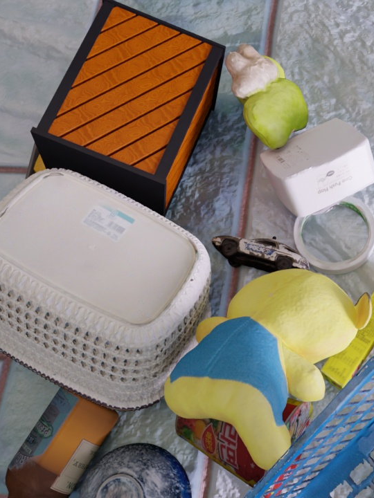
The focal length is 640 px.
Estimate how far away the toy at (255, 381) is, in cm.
59.7
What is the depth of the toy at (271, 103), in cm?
71.1
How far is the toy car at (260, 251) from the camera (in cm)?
70.4
